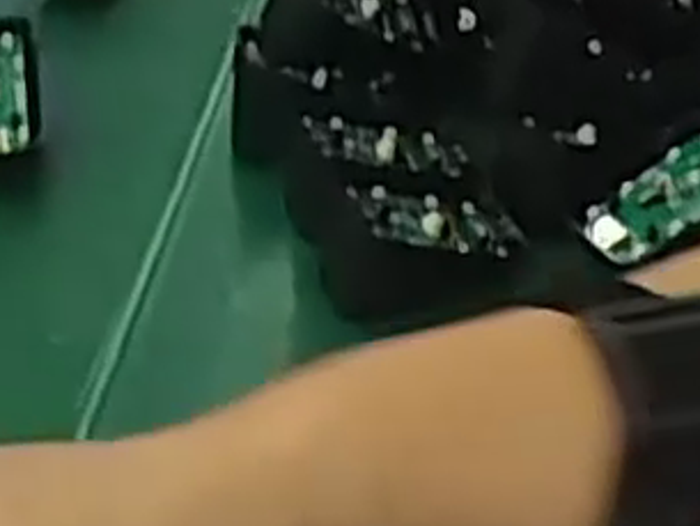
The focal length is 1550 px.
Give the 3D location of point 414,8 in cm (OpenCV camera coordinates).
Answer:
(2.5, -9.8, 59.2)

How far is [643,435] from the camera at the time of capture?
0.32 meters

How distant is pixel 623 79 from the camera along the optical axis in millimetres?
555

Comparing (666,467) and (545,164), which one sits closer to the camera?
(666,467)

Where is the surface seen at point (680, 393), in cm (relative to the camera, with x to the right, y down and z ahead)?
(7.0, 2.8, 32.5)

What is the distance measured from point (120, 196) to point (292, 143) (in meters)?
0.09

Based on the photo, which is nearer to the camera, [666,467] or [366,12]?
[666,467]

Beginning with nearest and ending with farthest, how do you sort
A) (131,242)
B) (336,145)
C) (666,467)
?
(666,467), (336,145), (131,242)

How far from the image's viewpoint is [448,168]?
54.0 cm

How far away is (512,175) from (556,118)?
1.13 inches

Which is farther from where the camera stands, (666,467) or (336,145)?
(336,145)

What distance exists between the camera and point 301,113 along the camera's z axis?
1.754ft

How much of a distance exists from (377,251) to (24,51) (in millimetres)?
187

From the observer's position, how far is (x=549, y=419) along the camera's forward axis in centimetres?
32.2

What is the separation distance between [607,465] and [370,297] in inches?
7.24

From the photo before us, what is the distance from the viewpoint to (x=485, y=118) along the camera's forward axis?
55.7 centimetres

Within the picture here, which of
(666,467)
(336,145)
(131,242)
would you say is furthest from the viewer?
(131,242)

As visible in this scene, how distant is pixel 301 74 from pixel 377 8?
0.04 metres

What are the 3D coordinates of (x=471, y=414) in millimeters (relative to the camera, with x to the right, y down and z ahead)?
(25, 32, 323)

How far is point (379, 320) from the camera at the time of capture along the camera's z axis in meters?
0.50

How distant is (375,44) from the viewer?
0.57m

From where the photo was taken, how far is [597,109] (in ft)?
1.79

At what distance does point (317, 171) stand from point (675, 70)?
5.76 inches
